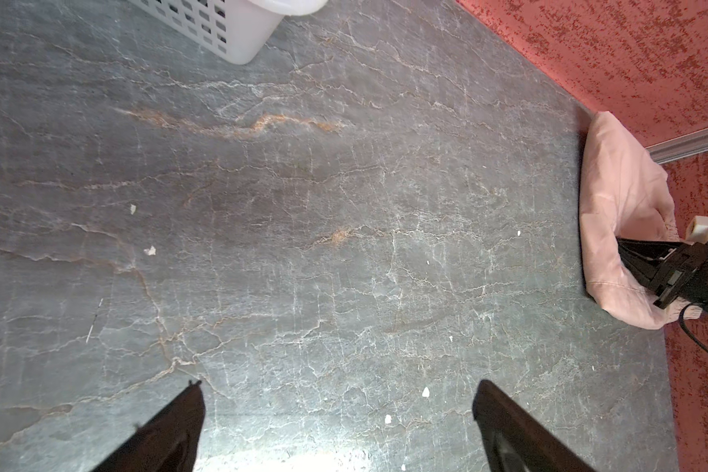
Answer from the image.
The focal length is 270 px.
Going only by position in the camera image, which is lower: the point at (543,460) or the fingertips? In the camera image, the point at (543,460) appears lower than the fingertips.
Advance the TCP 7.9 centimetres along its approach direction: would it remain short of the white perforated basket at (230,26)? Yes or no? yes
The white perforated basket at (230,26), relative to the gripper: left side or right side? Left for the white perforated basket at (230,26).
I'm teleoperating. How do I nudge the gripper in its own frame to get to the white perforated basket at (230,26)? Move the gripper 6.8 centimetres left, 12.5 centimetres up and 15.7 centimetres forward.
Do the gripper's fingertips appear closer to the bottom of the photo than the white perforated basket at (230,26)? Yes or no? Yes.
